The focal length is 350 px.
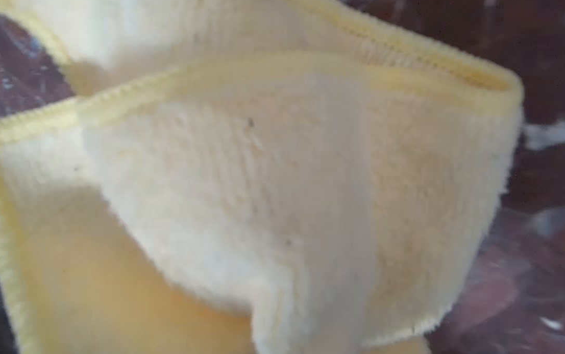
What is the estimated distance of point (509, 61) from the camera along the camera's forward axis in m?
0.07

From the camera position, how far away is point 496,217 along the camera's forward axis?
93 mm

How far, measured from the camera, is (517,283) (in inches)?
3.91

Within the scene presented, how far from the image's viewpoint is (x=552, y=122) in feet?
0.26

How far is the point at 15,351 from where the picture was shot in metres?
0.24

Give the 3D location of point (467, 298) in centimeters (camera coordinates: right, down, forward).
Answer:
(5.6, 3.4, 10.7)

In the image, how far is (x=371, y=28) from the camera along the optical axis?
7.9 cm

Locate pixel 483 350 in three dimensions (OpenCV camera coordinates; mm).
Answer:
(64, 50, 114)

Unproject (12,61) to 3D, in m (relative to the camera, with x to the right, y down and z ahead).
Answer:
(-0.100, -0.041, 0.135)

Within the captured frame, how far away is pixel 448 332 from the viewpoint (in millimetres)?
116

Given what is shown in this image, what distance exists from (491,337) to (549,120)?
0.218ft

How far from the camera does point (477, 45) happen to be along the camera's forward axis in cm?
7.6

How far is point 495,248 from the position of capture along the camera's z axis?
9.7 cm

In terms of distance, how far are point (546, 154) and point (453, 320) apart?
0.06 m
